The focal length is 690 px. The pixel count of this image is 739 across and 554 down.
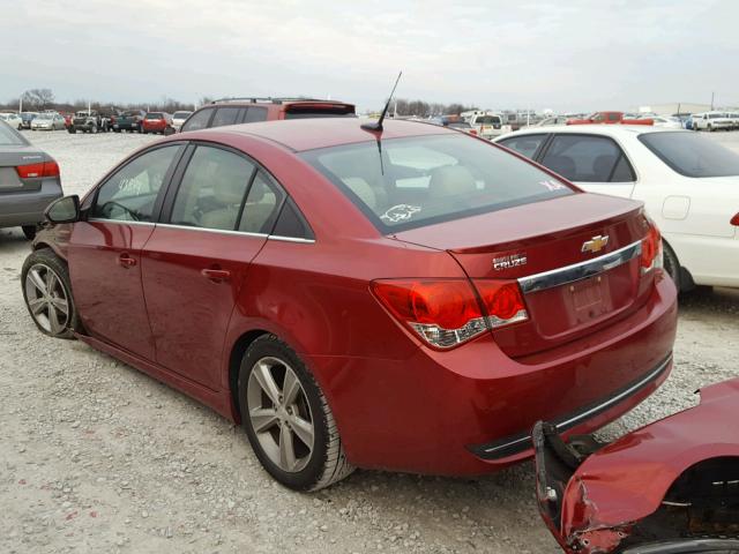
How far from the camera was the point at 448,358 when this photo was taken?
2344 millimetres

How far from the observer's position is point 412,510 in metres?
2.93

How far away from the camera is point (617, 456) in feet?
6.37

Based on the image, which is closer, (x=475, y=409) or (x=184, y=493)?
(x=475, y=409)

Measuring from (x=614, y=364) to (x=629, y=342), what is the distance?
13cm

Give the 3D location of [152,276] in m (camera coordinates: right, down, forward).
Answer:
(-1.12, 0.00, 3.60)

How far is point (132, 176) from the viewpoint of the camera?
4.11 m

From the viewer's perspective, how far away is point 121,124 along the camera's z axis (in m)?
49.5

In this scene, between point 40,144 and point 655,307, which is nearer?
point 655,307

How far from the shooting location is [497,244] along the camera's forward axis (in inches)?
96.0

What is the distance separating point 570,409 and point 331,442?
3.05 ft

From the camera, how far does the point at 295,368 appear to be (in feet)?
9.20

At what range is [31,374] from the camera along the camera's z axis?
4.41 meters

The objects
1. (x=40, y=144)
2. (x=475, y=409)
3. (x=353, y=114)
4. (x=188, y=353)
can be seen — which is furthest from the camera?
(x=40, y=144)

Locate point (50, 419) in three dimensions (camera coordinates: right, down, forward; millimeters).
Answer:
(-1744, 779, 3793)

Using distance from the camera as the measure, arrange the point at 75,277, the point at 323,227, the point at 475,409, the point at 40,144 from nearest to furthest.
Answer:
1. the point at 475,409
2. the point at 323,227
3. the point at 75,277
4. the point at 40,144

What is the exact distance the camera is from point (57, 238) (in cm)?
466

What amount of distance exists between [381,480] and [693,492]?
1514mm

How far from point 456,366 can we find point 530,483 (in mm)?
1087

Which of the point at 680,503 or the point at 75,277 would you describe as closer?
the point at 680,503

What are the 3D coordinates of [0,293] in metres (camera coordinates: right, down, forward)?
(-3.39, 0.15, 6.38)

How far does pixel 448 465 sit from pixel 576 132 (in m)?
4.55

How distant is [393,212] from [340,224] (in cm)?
24
